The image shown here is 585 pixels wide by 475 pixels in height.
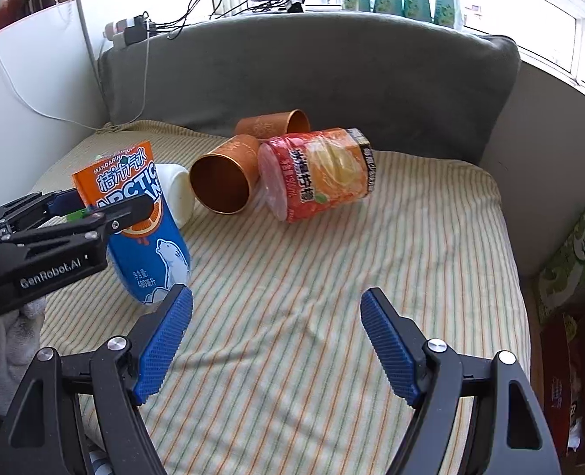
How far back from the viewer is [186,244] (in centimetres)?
26.2

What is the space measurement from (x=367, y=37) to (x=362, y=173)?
21.7 cm

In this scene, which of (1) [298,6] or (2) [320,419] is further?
(1) [298,6]

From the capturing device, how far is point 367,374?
0.169 meters

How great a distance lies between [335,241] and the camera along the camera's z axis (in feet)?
0.830

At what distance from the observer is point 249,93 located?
1.315ft

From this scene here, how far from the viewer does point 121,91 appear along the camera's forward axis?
467 mm

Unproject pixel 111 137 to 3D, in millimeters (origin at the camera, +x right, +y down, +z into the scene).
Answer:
(-398, -215, 469)

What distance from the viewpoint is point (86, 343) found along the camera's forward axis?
179 millimetres

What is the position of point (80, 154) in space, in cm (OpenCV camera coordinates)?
(-46.7, -17.6, 44.0)

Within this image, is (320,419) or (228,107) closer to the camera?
(320,419)

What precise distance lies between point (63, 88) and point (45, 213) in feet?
1.857

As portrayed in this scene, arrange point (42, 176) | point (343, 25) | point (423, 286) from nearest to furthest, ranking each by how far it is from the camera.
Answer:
point (423, 286), point (343, 25), point (42, 176)

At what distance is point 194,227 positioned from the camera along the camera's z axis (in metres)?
0.276

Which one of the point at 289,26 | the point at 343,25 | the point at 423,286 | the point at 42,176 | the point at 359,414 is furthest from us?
the point at 42,176

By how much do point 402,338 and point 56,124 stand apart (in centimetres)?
75.5

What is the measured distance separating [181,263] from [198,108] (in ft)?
1.224

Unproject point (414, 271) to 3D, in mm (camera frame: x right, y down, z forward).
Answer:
(108, 31, 221)

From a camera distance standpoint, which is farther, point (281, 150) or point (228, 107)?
point (228, 107)

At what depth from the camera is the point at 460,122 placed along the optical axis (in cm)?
31.6

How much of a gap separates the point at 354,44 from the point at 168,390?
43.9cm

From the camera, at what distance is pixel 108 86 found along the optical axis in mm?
468

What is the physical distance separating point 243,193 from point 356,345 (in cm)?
19.1
